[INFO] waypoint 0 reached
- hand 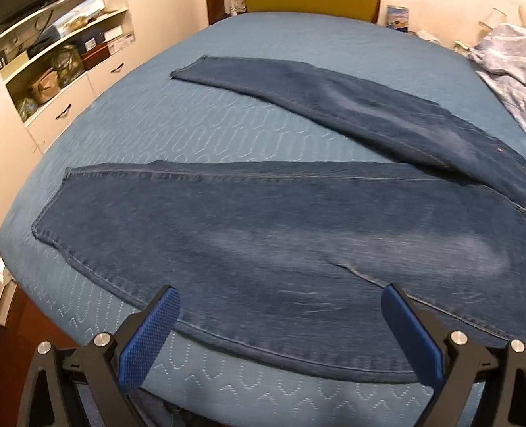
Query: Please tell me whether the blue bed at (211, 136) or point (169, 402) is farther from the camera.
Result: The blue bed at (211, 136).
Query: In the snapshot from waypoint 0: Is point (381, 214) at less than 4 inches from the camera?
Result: No.
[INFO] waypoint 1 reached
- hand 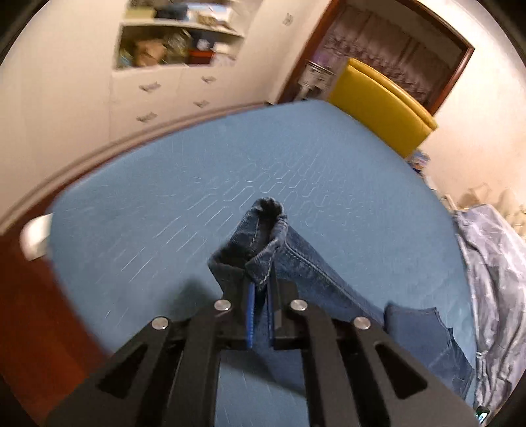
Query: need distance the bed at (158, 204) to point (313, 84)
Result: 107.9 inches.
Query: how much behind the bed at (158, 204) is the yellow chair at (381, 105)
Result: 33.9 inches.
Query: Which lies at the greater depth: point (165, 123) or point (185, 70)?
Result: Point (165, 123).
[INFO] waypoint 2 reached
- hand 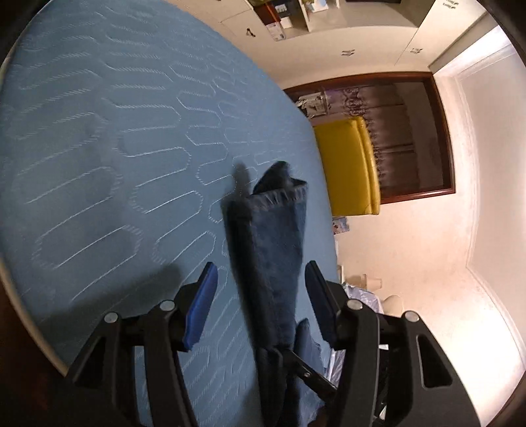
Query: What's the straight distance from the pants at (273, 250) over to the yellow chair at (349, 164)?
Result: 60.6 inches.
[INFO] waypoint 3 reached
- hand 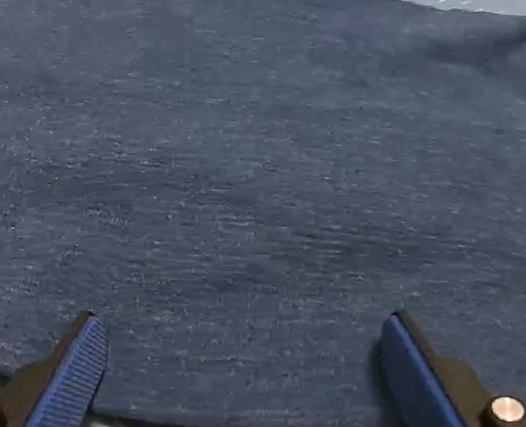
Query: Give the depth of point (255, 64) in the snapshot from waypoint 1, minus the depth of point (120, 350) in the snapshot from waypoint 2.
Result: 57.3 inches.
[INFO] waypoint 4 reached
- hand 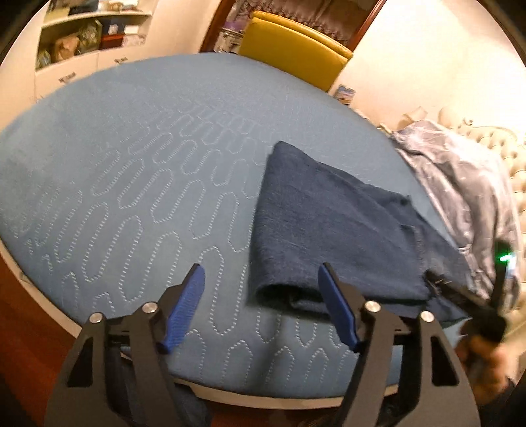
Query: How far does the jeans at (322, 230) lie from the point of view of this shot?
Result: 7.8 inches.
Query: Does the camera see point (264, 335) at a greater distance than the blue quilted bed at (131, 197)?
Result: No.
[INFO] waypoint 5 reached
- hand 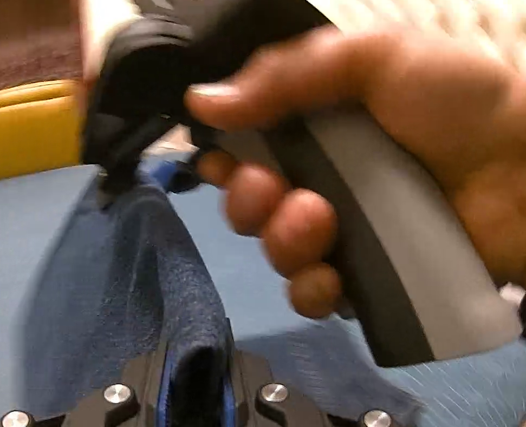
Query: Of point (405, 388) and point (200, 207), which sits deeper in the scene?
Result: Point (200, 207).
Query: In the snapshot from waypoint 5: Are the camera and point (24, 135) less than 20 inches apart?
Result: No.
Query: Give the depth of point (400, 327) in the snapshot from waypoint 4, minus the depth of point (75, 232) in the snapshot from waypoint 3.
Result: -2.8 inches.
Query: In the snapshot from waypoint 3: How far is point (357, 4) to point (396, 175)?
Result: 5.2 inches.
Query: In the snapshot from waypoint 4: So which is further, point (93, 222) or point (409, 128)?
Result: Point (409, 128).
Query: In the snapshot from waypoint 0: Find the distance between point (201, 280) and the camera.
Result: 8.4 inches.
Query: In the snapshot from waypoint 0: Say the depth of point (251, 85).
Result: 16.3 inches.
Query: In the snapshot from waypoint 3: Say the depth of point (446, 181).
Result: 6.5 inches.
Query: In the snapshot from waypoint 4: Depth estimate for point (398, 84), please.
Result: 60.9 inches.
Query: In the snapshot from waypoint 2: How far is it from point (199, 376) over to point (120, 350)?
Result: 3.5 inches.
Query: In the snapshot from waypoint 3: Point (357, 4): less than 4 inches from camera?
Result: No.
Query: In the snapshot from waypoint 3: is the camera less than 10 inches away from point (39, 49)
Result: Yes.
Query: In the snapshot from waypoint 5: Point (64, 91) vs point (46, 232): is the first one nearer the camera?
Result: No.
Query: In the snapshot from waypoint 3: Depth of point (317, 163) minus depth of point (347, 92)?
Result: -1.1 inches.
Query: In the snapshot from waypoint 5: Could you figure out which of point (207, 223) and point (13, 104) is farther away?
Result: Point (13, 104).
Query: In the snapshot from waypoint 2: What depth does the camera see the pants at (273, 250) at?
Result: 7.0 inches.
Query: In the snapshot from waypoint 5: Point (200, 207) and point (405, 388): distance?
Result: 24.1 inches.
